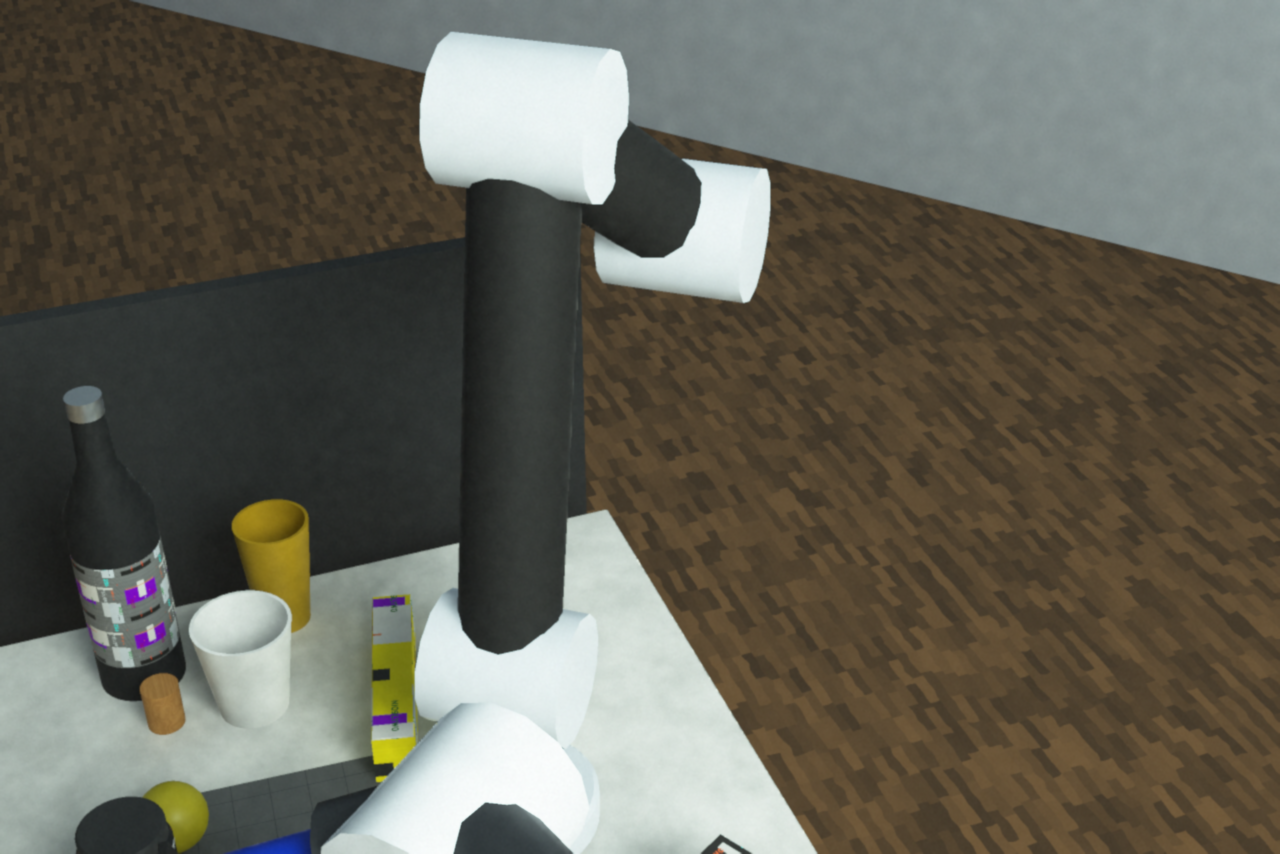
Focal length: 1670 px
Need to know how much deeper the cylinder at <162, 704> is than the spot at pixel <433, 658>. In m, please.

Roughly 0.19 m.

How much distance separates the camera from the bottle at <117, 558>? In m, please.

Roughly 1.41 m.

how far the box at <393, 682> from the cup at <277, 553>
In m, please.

Roughly 0.17 m.

